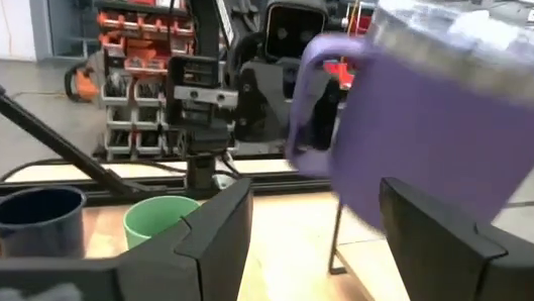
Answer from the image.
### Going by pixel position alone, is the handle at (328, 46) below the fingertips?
no

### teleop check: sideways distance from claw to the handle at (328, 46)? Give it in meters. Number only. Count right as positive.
0.011

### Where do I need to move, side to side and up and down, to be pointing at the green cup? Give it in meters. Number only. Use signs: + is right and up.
(-0.162, -0.167)

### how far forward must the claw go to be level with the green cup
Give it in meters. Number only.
0.230

